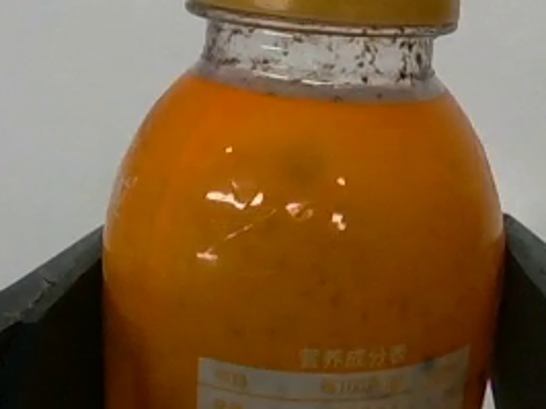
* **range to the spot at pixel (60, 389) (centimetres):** 11.0
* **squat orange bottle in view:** 1
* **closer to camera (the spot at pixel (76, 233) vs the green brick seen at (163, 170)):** not in the image
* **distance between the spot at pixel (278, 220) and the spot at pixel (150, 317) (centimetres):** 2.2
